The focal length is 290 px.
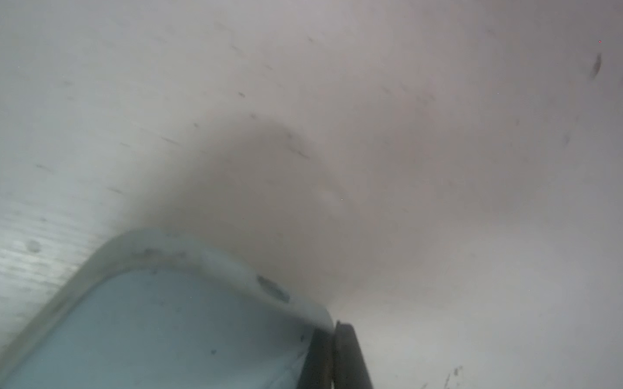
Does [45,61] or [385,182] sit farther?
[385,182]

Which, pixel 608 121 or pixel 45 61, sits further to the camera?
pixel 608 121

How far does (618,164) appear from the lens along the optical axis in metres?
0.127

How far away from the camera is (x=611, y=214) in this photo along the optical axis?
13.6 centimetres

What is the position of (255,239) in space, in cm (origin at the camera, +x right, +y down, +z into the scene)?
(-1.8, 1.4, 10.1)

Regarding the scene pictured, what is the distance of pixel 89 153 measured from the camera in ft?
0.269

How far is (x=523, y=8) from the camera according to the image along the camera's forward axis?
95 mm

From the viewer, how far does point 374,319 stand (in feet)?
0.403

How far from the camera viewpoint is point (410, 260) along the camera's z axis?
0.386ft

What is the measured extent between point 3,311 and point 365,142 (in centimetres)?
11.5

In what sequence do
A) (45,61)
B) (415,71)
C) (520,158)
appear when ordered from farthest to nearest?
(520,158) → (415,71) → (45,61)

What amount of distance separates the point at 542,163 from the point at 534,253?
1.62 inches

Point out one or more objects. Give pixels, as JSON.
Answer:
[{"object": "empty case", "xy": [143, 343]}]

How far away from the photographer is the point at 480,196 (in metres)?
0.116

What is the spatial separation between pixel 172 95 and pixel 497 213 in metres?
0.127

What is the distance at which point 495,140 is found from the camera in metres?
0.109

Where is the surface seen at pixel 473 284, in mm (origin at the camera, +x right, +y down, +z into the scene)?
(72, 37, 129)

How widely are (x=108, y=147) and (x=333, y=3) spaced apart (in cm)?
7.3
